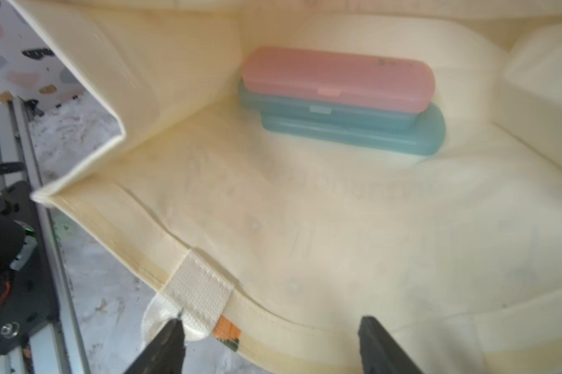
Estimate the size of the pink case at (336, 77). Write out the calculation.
Physical size: about 20.2 cm
Opposite edges: (242, 68), (434, 88)
Size in the image = sqrt((434 - 242)^2 + (88 - 68)^2) = 193 px
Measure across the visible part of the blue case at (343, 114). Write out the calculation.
Physical size: about 19.2 cm
Opposite edges: (239, 95), (409, 127)
Size in the image = sqrt((409 - 239)^2 + (127 - 95)^2) = 173 px
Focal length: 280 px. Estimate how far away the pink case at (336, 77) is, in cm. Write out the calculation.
Distance = focal length * physical size / size in the image = 280 * 20.2 / 193 = 29.3 cm
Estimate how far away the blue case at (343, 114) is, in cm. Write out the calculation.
Distance = focal length * physical size / size in the image = 280 * 19.2 / 173 = 31.1 cm
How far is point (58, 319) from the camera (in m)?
0.277
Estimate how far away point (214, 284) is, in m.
0.170
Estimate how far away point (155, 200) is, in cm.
18.1
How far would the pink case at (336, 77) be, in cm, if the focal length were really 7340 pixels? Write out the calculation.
Distance = focal length * physical size / size in the image = 7340 * 20.2 / 193 = 768.2 cm
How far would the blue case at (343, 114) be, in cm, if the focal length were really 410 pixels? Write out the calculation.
Distance = focal length * physical size / size in the image = 410 * 19.2 / 173 = 45.5 cm
